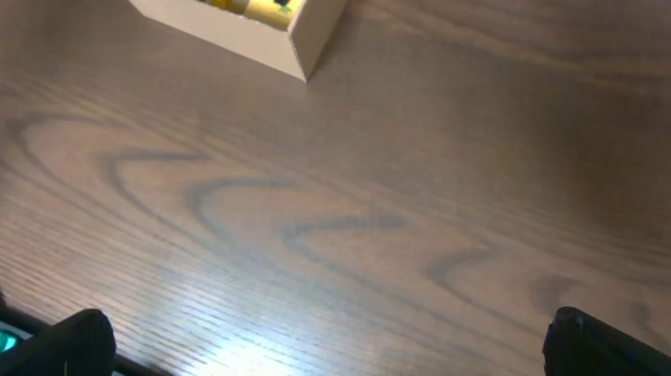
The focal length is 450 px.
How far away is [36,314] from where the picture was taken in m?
0.42

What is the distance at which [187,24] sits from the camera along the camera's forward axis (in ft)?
1.36

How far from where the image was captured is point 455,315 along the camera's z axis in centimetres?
39.9

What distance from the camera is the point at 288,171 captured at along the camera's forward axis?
428 millimetres

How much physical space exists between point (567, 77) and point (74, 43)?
495mm

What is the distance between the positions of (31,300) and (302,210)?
0.900 feet

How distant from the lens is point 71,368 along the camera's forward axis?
0.08m

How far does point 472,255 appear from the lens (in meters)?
0.41

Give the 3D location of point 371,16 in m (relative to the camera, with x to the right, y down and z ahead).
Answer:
(0.036, -0.171, 0.447)

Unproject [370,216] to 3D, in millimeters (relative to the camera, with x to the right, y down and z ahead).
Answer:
(32, 26, 417)

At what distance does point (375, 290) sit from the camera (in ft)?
1.33

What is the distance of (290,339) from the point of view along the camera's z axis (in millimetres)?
405

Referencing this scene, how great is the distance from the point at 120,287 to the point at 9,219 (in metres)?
0.14

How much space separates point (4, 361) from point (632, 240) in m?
0.45

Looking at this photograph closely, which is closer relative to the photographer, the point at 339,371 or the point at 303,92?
the point at 339,371

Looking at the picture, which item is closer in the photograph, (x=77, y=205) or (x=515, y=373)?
(x=515, y=373)

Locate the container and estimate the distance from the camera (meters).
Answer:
(315, 24), 0.386 meters
